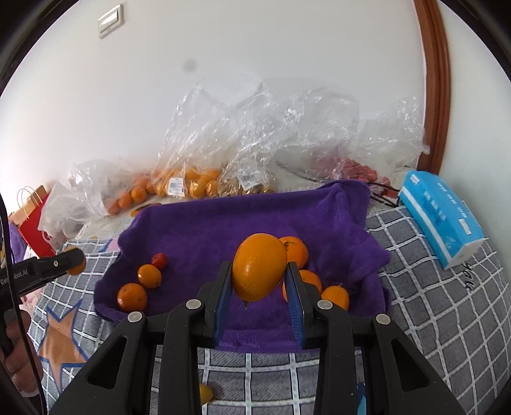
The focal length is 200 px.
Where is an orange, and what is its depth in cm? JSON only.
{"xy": [259, 262], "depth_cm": 10.5}
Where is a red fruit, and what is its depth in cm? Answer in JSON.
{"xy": [160, 261], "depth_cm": 23.6}
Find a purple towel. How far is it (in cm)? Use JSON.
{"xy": [199, 234], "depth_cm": 29.5}
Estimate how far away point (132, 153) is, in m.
0.433
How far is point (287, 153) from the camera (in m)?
0.301
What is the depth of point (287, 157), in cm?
30.6
